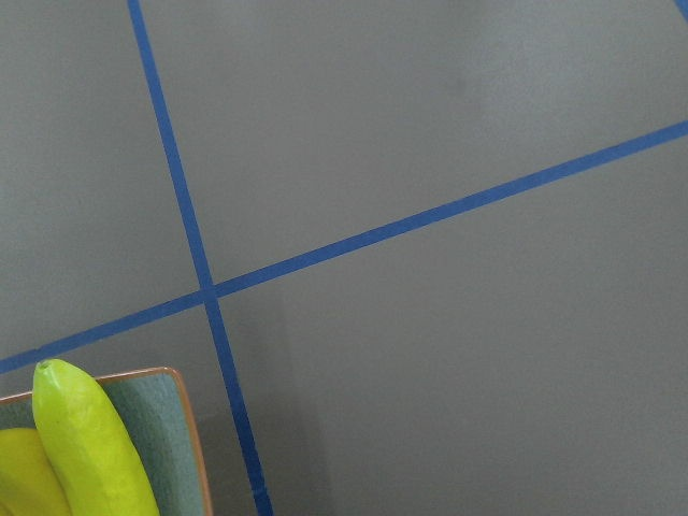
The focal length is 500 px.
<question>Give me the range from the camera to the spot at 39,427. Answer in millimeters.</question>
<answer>276 millimeters</answer>
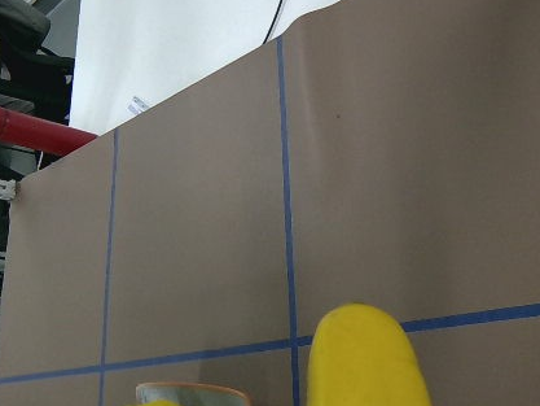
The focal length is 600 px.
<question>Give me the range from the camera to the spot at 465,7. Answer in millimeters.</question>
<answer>595 millimeters</answer>
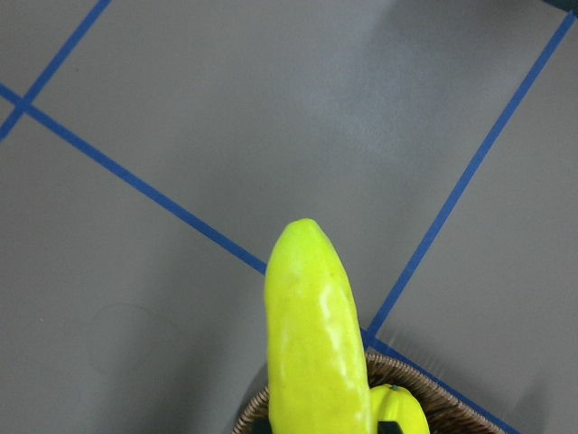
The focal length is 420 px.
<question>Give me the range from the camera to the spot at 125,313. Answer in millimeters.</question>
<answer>397 millimeters</answer>
